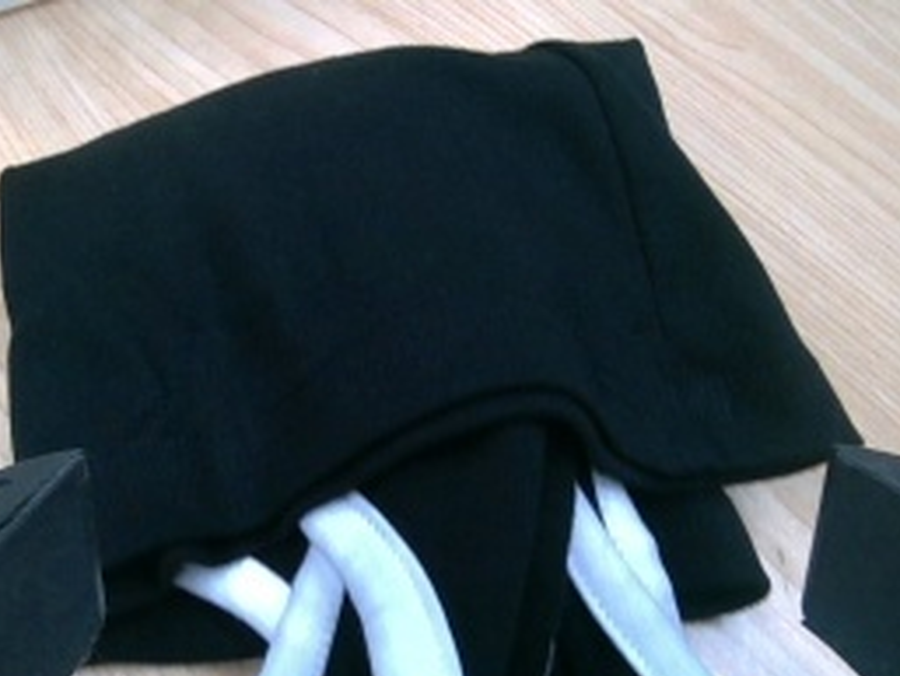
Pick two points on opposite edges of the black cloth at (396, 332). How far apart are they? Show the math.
Actual span ≈ 15.2 cm
Edge pixels: (12, 421), (749, 251)
Apparent span = √((749 − 12)² + (421 − 251)²) = 756 px
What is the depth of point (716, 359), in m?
0.15
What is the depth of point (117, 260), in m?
0.15
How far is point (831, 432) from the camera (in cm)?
15.1
